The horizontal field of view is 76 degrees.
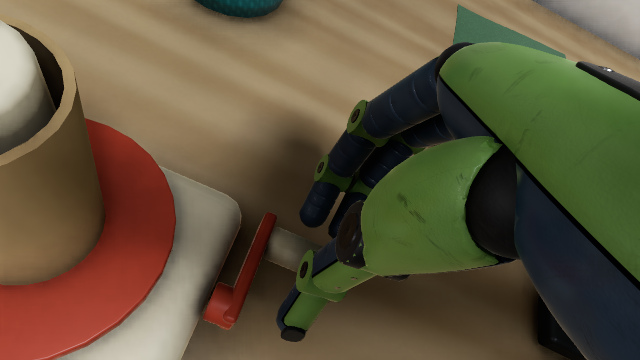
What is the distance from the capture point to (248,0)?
0.320m

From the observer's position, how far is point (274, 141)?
0.944 feet

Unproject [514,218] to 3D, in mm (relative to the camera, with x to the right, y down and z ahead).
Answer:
(35, 7, 74)

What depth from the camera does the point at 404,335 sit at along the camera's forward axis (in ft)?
0.820

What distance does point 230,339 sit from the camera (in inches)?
8.51

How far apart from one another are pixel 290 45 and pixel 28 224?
0.880 ft

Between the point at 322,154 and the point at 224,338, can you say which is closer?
the point at 224,338

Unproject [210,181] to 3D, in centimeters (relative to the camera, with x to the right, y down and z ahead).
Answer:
(-6.8, 0.1, 25.7)

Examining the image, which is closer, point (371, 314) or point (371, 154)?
point (371, 154)

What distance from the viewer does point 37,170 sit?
9.5 centimetres

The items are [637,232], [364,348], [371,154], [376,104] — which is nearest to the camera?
[637,232]

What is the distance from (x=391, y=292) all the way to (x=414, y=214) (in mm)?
185

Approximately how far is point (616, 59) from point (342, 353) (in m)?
0.543

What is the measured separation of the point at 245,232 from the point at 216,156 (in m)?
0.055

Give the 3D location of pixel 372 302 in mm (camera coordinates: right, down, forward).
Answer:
(32, 76, 253)

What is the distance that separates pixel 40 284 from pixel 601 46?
25.42 inches

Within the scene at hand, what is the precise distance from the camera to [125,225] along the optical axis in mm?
161

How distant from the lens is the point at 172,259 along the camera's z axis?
167mm

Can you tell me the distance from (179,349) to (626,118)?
0.157 metres

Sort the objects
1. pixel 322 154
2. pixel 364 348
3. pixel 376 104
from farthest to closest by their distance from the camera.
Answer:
pixel 322 154, pixel 364 348, pixel 376 104

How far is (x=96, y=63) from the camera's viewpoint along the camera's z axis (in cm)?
27.0

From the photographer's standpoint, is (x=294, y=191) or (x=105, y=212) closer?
(x=105, y=212)

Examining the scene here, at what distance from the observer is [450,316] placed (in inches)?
10.51
